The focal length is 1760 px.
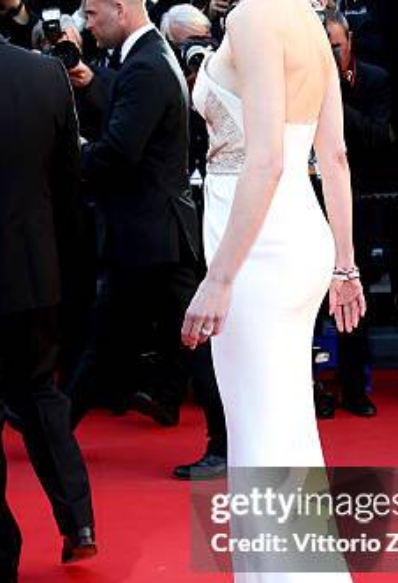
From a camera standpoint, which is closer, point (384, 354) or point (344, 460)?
point (344, 460)

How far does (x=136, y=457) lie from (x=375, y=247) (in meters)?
1.55

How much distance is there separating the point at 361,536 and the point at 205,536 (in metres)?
0.48

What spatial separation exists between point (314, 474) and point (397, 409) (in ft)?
12.0

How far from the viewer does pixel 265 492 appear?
3.51 metres

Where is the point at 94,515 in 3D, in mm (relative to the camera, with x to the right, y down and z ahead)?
(-325, 694, 5464)

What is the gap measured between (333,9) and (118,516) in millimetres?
2553

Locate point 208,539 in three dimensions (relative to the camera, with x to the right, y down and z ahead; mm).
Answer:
(29, 745, 5269)

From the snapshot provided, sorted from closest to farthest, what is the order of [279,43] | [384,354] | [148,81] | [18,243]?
[279,43]
[18,243]
[148,81]
[384,354]

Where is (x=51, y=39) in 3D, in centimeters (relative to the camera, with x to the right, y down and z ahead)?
(-57, -97, 686)

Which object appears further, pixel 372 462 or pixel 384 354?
pixel 384 354

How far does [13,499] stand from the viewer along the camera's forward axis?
5.78 m

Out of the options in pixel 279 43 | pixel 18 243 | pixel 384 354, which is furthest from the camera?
pixel 384 354

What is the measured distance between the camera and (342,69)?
22.6 ft

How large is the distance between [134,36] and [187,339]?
281cm

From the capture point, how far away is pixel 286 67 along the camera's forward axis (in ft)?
11.1

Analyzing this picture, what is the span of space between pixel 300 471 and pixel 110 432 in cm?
337

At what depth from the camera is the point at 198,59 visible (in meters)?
6.79

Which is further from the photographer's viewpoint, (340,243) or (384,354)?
(384,354)

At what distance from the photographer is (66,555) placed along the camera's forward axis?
4.94 m

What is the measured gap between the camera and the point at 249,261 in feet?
11.3

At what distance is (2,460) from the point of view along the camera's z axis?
474 centimetres

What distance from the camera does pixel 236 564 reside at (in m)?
3.57
